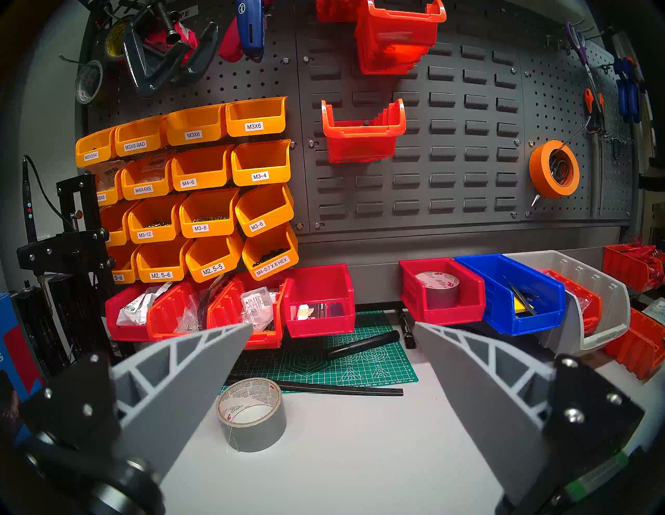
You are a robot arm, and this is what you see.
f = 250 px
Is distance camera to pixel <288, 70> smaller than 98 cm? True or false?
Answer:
true
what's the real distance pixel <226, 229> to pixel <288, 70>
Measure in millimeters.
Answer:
Best guess: 306 mm.
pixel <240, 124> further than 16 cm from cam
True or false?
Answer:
true
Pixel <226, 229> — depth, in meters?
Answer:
The depth is 0.41 m.
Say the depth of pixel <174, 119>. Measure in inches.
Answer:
About 15 in.
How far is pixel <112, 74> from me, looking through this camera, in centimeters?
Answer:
I'd say 38 cm.
